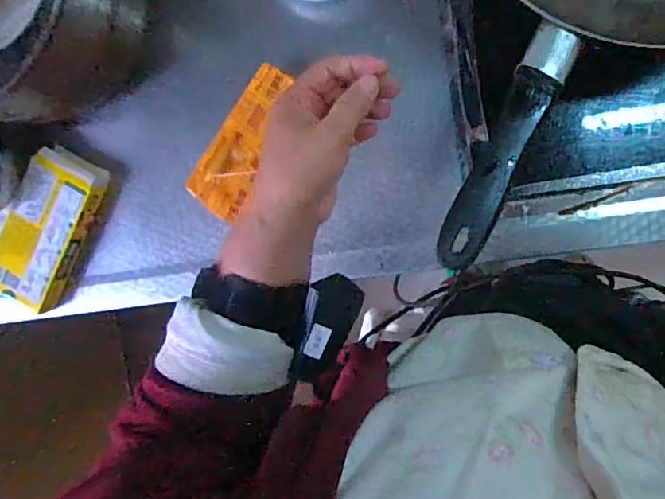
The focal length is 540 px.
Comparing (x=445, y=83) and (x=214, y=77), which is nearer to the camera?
(x=445, y=83)

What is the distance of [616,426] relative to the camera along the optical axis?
0.286m

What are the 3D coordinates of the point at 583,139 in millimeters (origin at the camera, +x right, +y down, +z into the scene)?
(231, -101, 465)

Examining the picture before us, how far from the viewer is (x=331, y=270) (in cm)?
52.2

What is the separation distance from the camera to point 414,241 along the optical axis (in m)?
0.510

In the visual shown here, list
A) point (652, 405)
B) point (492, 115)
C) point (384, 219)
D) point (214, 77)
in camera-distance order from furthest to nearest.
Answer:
1. point (214, 77)
2. point (384, 219)
3. point (492, 115)
4. point (652, 405)

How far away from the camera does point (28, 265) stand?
0.617 metres

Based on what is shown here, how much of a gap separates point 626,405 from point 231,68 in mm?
503

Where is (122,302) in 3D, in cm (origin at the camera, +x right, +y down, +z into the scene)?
(-23.4, 5.8, 66.8)

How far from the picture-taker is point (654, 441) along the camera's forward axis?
0.950ft

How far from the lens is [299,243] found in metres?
0.354

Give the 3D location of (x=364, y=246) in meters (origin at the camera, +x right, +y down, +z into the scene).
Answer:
(0.035, -0.004, 0.523)

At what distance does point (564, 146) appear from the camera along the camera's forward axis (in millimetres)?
472

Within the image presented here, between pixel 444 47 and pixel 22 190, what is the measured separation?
1.482 feet

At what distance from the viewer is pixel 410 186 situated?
517mm

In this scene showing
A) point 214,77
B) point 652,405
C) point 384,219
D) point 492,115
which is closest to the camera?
point 652,405

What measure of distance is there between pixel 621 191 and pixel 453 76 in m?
0.187

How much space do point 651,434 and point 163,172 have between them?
510 mm

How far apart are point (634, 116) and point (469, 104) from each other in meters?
0.146

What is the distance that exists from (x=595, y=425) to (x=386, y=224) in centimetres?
28.7

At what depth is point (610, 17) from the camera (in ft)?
1.210

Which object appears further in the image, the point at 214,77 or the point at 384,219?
the point at 214,77
